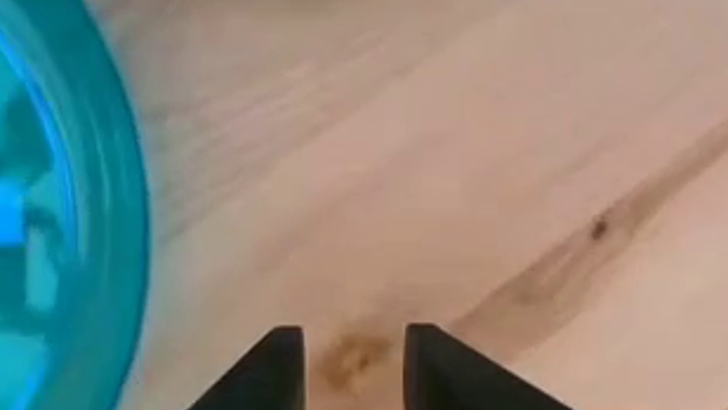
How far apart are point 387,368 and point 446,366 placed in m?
0.066

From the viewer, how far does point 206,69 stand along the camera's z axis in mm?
153

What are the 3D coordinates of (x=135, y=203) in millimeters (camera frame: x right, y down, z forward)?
(-46, 0, 150)

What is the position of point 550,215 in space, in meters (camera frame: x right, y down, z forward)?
(0.037, 0.002, 0.158)

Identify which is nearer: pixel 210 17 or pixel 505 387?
pixel 505 387

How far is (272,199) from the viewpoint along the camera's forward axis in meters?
0.153

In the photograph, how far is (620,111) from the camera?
0.528 feet

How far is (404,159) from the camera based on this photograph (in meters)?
0.156

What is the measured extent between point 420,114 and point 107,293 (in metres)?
0.072

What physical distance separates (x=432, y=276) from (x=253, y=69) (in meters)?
0.055

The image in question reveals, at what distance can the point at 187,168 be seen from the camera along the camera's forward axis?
15.1 cm

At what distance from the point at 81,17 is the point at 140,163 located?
3.2 centimetres

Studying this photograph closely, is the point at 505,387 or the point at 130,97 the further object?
the point at 130,97

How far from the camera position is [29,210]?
14.6cm

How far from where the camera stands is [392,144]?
156 millimetres

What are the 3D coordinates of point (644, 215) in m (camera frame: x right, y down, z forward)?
(0.056, 0.002, 0.160)

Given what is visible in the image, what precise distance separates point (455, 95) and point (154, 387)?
0.084 m

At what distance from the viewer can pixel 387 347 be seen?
0.154 m

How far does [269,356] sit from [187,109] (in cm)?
7.7

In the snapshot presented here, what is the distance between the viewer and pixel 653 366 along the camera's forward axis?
15.9 cm

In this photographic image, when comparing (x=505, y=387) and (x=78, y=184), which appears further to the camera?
(x=78, y=184)
